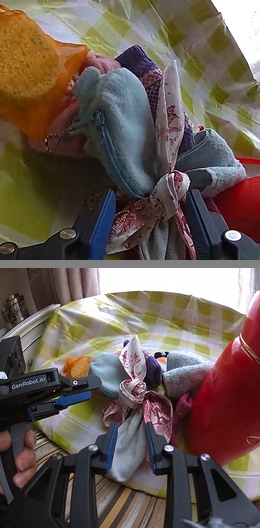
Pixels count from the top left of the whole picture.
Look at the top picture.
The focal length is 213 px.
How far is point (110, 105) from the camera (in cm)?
13.0
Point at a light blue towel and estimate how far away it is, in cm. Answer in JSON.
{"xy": [215, 162], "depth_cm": 23.8}
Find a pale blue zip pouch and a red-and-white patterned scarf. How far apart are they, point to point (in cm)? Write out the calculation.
Pale blue zip pouch: pixel (118, 120), depth ≈ 13.2 cm
Red-and-white patterned scarf: pixel (167, 203), depth ≈ 16.0 cm
Difference in the image plane ≈ 7.0 cm
Depth difference = 16.0 − 13.2 = 2.8 cm
Distance = √(difference in the image plane² + depth difference²) = √(7.0² + 2.8²) = 7.5 cm
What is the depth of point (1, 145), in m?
0.125
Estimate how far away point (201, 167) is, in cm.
24.0
